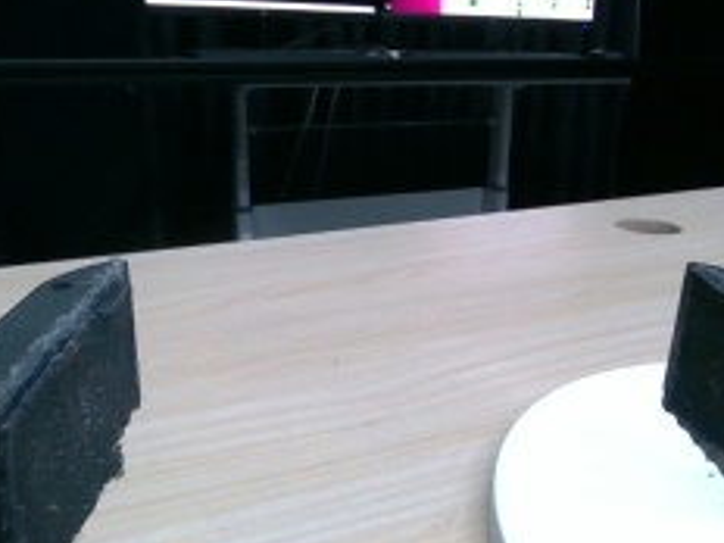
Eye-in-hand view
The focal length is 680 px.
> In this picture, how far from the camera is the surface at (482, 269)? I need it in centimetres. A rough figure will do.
43 centimetres or so.
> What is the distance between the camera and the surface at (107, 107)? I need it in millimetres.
Maybe 1265 millimetres.
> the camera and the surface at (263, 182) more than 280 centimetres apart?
No
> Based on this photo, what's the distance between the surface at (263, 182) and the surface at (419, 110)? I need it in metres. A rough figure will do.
Estimated: 0.35 metres.
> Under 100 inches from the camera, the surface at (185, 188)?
Yes
